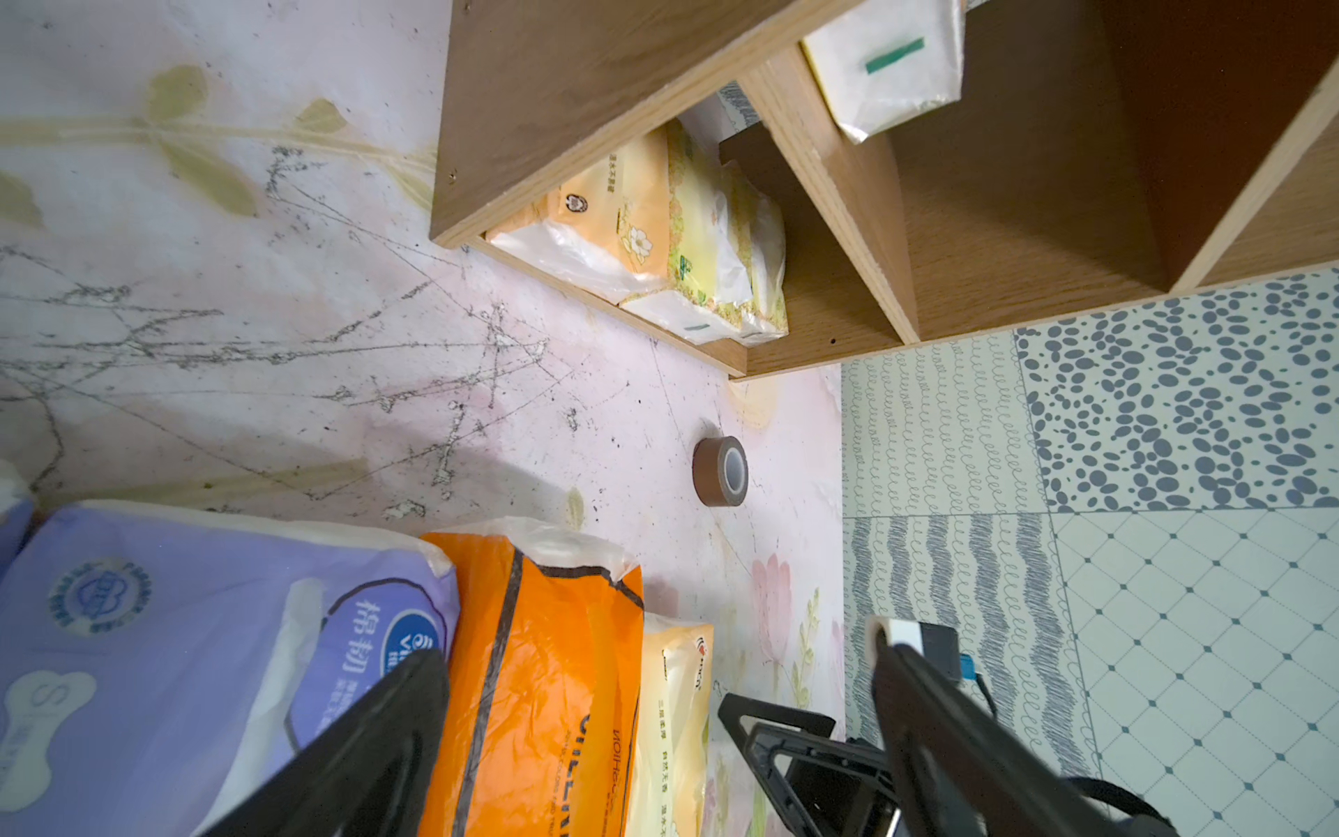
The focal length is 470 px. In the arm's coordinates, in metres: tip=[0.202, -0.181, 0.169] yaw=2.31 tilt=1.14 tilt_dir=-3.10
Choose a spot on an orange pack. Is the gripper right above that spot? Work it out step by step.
Orange pack: at (532, 771)
Going straight down, the gripper lands at: (419, 636)
Offset right in the picture ≈ 0.039 m
Offset up in the picture ≈ -0.042 m
Picture right, in the arm's axes = (cos(yaw), sin(yaw)) = (cos(2.31), sin(2.31)) = (-0.674, 0.739)
Picture up, in the arm's axes = (-sin(yaw), cos(yaw)) = (-0.739, -0.674)
Move = offset right × picture right + offset up × picture up = 0.039 × (-0.674, 0.739) + (-0.042) × (-0.739, -0.674) = (0.005, 0.057) m
Target = tip + move = (0.202, -0.181) + (0.005, 0.057) = (0.207, -0.124) m
Distance to move = √(0.005² + 0.057²) = 0.057 m
Lined up (within 0.02 m)? 0.057 ≥ 0.02, so no
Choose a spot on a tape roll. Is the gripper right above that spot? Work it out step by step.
Tape roll: at (718, 455)
Going straight down, the gripper lands at: (419, 636)
Offset right in the picture ≈ 0.254 m
Offset up in the picture ≈ 0.102 m
Picture right, in the arm's axes = (cos(yaw), sin(yaw)) = (cos(2.31), sin(2.31)) = (-0.674, 0.739)
Picture up, in the arm's axes = (-sin(yaw), cos(yaw)) = (-0.739, -0.674)
Move = offset right × picture right + offset up × picture up = 0.254 × (-0.674, 0.739) + 0.102 × (-0.739, -0.674) = (-0.247, 0.119) m
Target = tip + move = (0.202, -0.181) + (-0.247, 0.119) = (-0.045, -0.062) m
Distance to move = √((-0.247)² + 0.119²) = 0.274 m
Lined up (within 0.02 m)? 0.274 ≥ 0.02, so no
